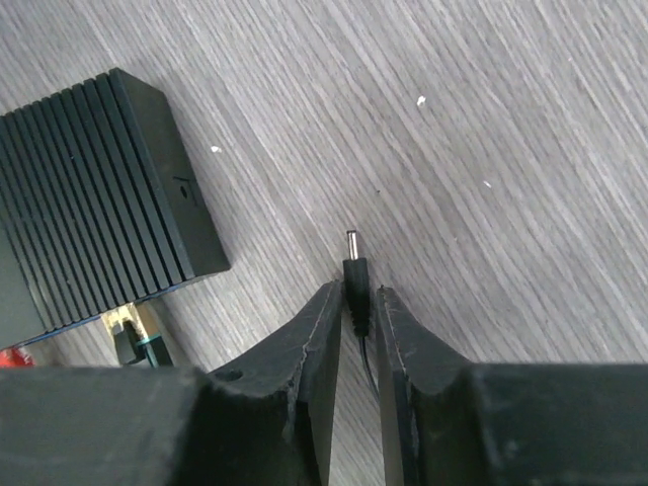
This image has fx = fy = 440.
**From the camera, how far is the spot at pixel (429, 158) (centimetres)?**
I'd estimate 14.8 cm.

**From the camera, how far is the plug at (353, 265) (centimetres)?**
I'd estimate 14.8 cm.

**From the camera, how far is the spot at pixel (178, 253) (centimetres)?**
I'd estimate 13.0 cm.

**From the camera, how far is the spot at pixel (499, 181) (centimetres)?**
I'd estimate 14.6 cm.

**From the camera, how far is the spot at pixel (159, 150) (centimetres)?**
I'd estimate 13.7 cm.

